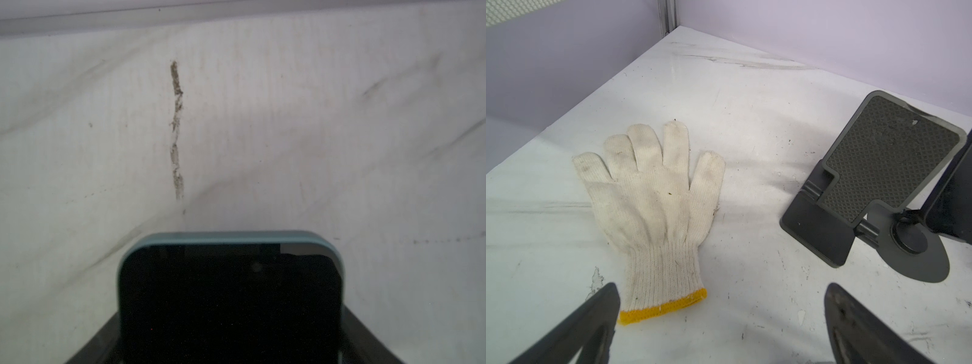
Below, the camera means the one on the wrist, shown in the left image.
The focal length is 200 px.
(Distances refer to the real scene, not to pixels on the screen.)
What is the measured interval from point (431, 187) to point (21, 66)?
22.9cm

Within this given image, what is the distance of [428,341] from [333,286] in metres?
0.076

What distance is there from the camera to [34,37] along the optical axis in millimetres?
108

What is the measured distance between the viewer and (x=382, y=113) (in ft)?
0.373

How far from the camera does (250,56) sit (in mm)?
113

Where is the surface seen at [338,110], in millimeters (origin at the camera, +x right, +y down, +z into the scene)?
(50, -36, 113)

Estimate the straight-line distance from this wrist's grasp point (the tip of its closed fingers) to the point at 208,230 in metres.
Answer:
0.029

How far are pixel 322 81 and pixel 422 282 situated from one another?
0.348ft

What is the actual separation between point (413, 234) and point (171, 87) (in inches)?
5.64

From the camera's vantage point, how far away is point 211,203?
0.104 meters

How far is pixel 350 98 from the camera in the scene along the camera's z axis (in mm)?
114

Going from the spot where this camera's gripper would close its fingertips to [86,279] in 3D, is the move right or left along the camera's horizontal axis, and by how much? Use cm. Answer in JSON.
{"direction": "left", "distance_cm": 7.1}

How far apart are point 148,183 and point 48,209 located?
5.2cm

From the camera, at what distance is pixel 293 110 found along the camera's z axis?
0.111 metres

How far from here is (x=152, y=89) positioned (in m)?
0.108

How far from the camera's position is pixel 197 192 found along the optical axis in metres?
0.104

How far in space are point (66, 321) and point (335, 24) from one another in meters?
0.202

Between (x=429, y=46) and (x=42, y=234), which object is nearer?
(x=42, y=234)

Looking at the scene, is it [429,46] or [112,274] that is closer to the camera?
[112,274]

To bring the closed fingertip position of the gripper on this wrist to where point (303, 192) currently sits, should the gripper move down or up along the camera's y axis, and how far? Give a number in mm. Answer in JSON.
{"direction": "up", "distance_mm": 44}

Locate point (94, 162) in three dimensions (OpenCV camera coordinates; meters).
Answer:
(-0.079, -0.009, 0.102)

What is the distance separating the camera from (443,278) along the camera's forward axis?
0.106m

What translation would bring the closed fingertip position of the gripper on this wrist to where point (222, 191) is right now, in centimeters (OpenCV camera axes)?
(-0.5, -4.4, 0.9)

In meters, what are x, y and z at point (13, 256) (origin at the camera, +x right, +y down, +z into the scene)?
(-0.115, 0.035, 0.095)
